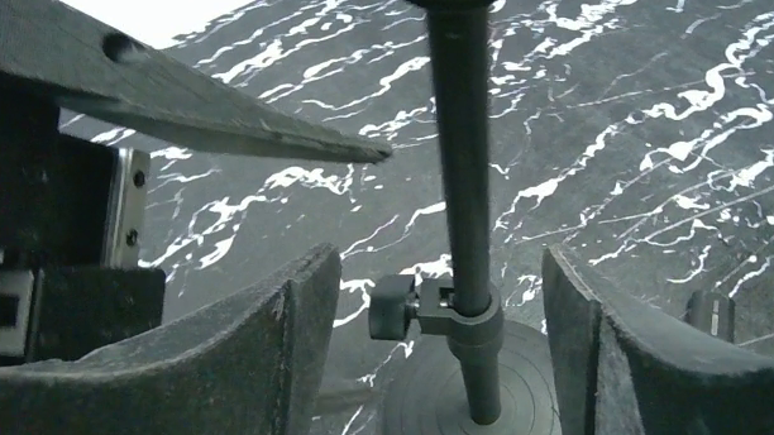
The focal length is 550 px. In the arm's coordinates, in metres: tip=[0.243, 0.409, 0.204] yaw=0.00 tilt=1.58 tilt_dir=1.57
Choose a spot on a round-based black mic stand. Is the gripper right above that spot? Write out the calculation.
Round-based black mic stand: at (472, 417)
Going straight down, the gripper lands at: (453, 317)
Offset right in the image ≈ -0.005 m (as if seen from straight overhead; perspective puts the point's pixel right of the landing spot)
Offset up in the image ≈ 0.011 m (as if seen from straight overhead; perspective puts the point's pixel below the landing spot)
Image right, in the arm's axes = (cos(yaw), sin(yaw)) = (cos(0.00), sin(0.00)) = (1.000, 0.000)
Image up, in the arm's axes = (-sin(yaw), cos(yaw)) = (0.000, 1.000)
Move = offset right × image right + offset up × image up = -0.005 × (1.000, 0.000) + 0.011 × (0.000, 1.000) = (-0.005, 0.011) m
Target = tip + move = (0.243, 0.409) + (-0.005, 0.011) = (0.238, 0.420) m
Distance to move = √((-0.005)² + 0.011²) = 0.012 m
Lined up (within 0.02 m)? 0.012 < 0.02, so yes
